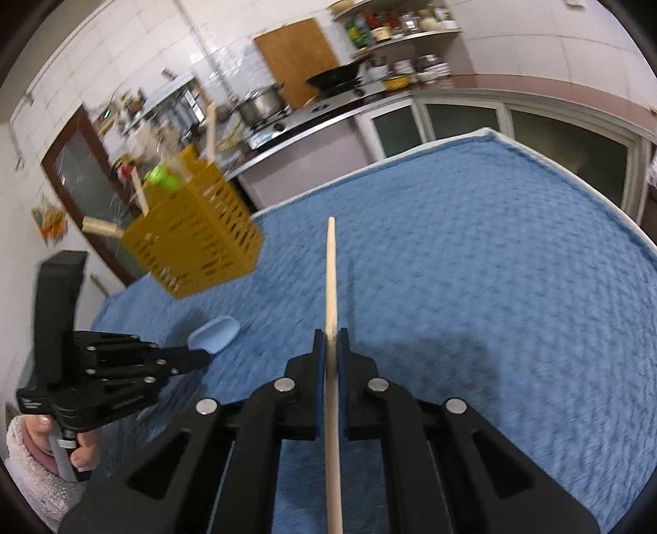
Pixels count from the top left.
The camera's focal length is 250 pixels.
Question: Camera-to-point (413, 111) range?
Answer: 100.4 centimeters

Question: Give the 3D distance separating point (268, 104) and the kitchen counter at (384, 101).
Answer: 54.0 centimeters

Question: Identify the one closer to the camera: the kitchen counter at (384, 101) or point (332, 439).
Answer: Point (332, 439)

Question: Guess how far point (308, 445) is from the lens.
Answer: 12.1 centimeters

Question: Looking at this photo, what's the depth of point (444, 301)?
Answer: 15.6 centimeters

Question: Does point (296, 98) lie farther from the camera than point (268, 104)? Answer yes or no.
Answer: Yes

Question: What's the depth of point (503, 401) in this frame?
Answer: 9.4 centimeters

